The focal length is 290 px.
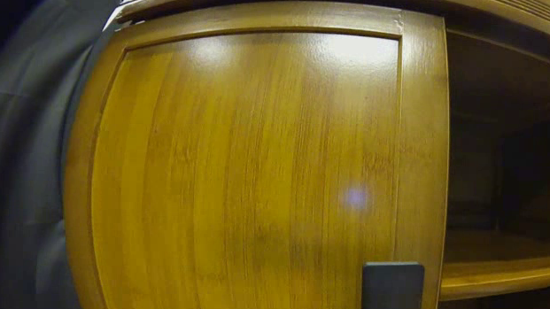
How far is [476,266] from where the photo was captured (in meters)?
0.171

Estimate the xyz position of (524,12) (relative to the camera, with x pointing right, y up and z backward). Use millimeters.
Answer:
(177, 151, -138)

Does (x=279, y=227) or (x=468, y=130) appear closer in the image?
(x=279, y=227)

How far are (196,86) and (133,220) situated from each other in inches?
4.08

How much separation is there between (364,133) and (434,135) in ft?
0.142

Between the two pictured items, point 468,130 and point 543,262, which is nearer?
point 543,262

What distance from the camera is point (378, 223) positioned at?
14.9cm

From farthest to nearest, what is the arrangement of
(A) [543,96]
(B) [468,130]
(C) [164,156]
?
(B) [468,130]
(A) [543,96]
(C) [164,156]

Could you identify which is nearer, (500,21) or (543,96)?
(500,21)

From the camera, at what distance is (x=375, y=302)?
0.385 feet

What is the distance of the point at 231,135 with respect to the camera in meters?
0.170

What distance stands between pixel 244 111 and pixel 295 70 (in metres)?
0.041

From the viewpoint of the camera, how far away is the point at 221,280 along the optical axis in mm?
158

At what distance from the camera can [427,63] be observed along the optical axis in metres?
0.155

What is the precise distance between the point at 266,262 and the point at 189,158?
84 mm

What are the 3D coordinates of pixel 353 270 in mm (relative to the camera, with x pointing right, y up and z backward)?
(43, -76, -147)

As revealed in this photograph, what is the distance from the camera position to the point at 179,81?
0.595 feet

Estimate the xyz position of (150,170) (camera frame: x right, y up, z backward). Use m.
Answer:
(-0.084, -0.007, -0.175)

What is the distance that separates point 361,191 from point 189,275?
4.88 inches

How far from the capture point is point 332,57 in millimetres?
166

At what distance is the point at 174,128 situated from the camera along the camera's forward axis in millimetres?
176

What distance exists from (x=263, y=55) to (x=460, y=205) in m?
0.476

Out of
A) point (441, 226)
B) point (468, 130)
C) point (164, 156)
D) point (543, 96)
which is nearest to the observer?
point (441, 226)
